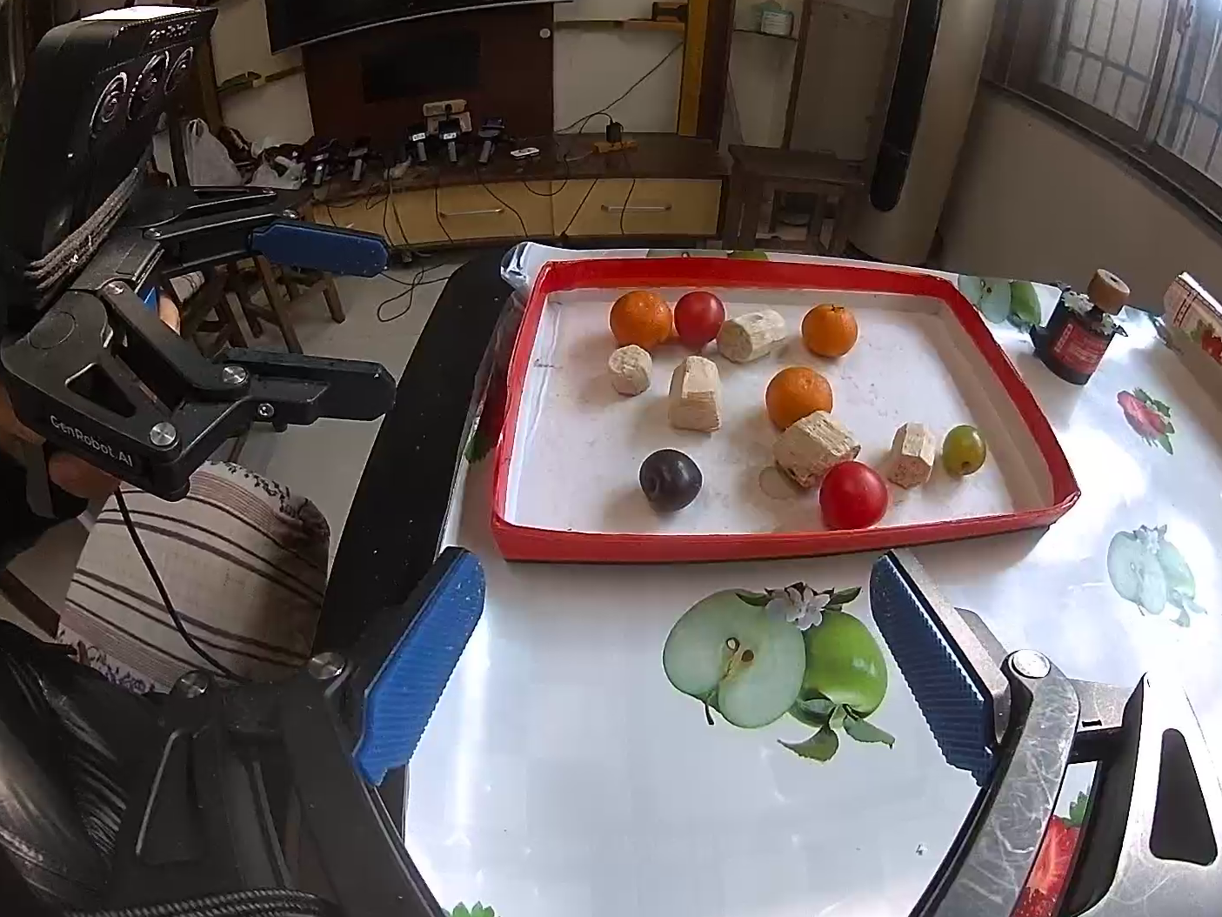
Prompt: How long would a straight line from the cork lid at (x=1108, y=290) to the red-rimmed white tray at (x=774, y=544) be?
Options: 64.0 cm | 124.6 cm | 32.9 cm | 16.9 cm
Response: 32.9 cm

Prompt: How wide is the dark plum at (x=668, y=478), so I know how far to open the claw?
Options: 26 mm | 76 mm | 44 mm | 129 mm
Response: 26 mm

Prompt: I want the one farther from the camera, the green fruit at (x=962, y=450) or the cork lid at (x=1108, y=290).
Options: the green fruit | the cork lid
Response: the cork lid

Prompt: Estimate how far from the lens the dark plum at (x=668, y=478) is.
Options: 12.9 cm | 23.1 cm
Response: 23.1 cm

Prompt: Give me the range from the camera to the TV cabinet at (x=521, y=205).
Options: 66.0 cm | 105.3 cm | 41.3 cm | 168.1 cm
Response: 168.1 cm

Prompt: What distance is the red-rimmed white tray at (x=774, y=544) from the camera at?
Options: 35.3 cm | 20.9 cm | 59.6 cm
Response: 20.9 cm

